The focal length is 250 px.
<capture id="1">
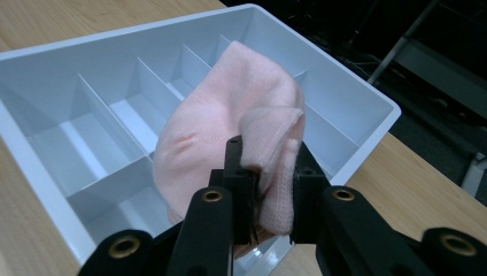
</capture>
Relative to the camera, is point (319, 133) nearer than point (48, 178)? Nope
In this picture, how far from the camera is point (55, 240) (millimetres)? 190 mm
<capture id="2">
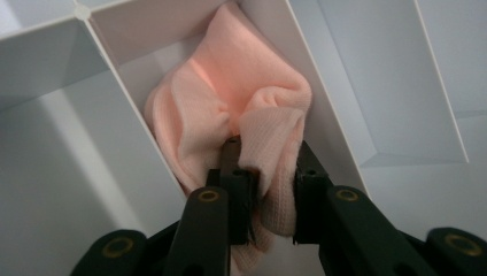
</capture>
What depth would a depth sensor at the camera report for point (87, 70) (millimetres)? 99 mm
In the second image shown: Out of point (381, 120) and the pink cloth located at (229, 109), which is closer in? The pink cloth located at (229, 109)
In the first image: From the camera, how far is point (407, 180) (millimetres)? 321 mm
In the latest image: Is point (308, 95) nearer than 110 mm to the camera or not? Yep
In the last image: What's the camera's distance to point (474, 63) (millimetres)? 143 mm
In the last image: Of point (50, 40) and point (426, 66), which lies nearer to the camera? Point (50, 40)
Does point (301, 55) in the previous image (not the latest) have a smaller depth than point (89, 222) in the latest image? Nope
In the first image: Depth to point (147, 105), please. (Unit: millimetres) 289 mm
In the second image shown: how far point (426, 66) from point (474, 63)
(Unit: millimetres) 60 mm
